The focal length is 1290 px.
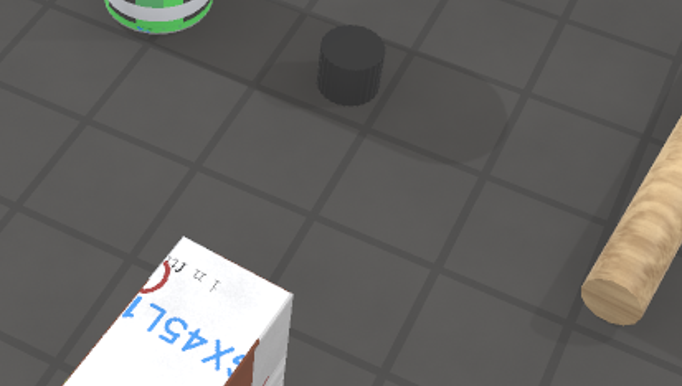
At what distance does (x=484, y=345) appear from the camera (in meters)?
0.520

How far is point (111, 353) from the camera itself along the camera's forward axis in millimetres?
400

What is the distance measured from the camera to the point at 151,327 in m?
0.408

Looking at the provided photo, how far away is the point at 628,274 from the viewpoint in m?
0.517

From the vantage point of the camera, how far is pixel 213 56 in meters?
0.606

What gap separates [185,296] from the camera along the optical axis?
16.40 inches

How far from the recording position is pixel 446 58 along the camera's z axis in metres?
0.619

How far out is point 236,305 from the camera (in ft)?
1.365

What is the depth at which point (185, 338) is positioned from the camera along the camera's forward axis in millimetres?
406

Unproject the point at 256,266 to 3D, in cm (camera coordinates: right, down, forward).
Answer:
(-3.5, 3.0, 53.3)
